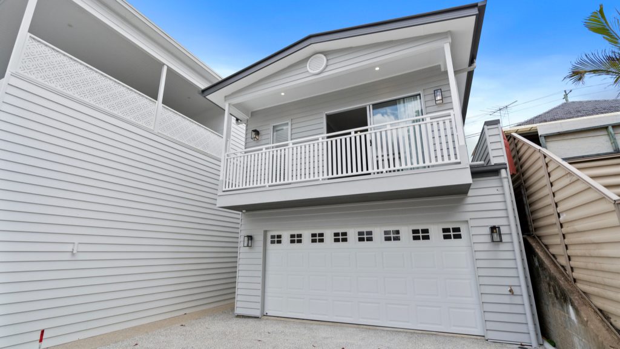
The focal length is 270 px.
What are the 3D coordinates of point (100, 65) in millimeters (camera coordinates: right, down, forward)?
(-5905, -3059, 7676)

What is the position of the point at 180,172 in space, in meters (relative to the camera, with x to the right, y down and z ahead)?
(-3.33, -0.05, 7.04)

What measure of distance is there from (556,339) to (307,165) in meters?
4.55

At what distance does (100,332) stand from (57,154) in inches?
127

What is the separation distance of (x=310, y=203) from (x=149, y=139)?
159 inches

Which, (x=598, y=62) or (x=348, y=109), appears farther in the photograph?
(x=348, y=109)

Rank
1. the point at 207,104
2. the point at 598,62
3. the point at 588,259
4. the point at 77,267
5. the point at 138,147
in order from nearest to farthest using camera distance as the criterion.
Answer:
the point at 588,259 < the point at 598,62 < the point at 77,267 < the point at 138,147 < the point at 207,104

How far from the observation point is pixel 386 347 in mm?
4113

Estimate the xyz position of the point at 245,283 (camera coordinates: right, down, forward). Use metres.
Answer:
(-1.49, 2.52, 6.32)

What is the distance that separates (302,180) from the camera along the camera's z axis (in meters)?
5.30

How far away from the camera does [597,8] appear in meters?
3.80

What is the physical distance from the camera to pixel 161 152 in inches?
259

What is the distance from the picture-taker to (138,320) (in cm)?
554

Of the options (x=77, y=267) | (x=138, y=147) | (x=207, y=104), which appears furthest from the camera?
(x=207, y=104)

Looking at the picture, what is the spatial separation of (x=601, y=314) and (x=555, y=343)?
126 cm

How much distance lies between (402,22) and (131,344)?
724cm

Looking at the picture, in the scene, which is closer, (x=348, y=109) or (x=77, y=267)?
(x=77, y=267)

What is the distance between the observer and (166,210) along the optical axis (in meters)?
6.50

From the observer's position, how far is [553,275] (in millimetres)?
3740

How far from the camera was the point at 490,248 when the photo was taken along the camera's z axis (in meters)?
4.55

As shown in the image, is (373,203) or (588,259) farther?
(373,203)

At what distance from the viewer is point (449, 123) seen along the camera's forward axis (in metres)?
4.40

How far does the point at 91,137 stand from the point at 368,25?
18.9 ft
